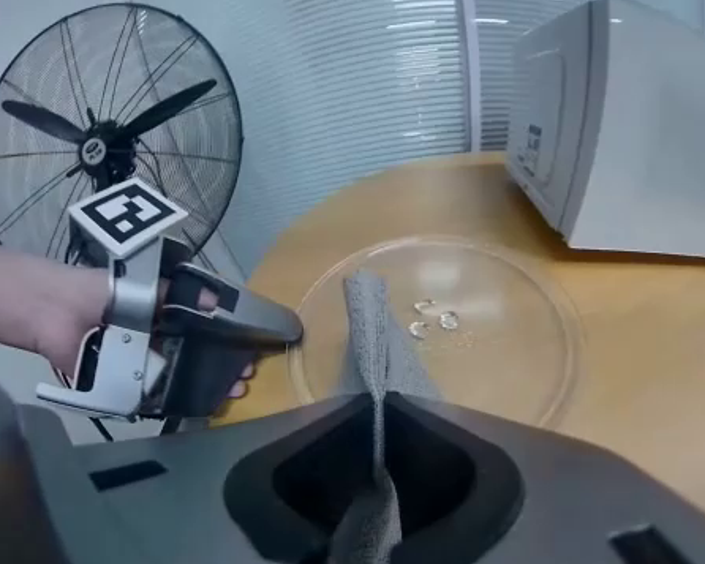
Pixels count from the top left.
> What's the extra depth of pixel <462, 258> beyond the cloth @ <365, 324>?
It's 12.5 centimetres deeper.
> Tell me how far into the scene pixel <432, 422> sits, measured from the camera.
Close to 7.3 centimetres.
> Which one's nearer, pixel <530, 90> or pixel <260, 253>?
I'd say pixel <530, 90>.
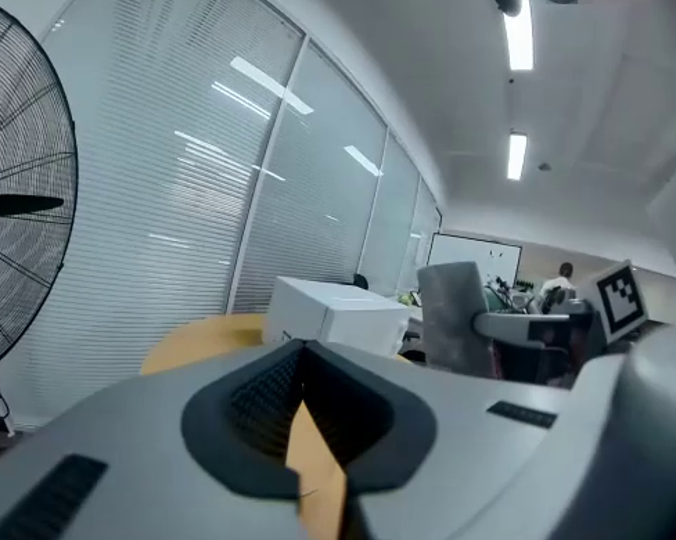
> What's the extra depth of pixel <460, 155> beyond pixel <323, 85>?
It's 182.0 centimetres deeper.
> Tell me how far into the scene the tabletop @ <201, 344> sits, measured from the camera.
Close to 56.7 centimetres.
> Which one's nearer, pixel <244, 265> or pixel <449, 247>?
I'd say pixel <244, 265>.
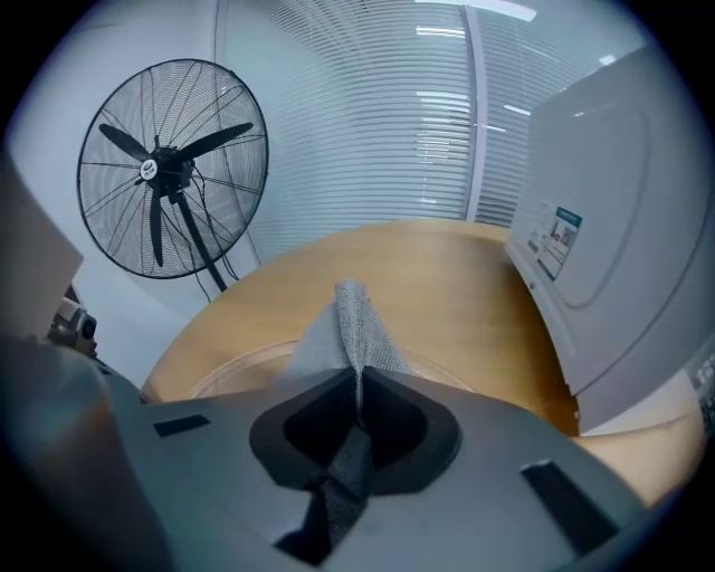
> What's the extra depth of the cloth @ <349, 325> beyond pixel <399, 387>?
It's 3.8 centimetres deeper.
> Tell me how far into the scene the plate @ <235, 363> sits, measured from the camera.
Close to 12.2 centimetres.
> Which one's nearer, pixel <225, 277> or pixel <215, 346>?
I'd say pixel <215, 346>.
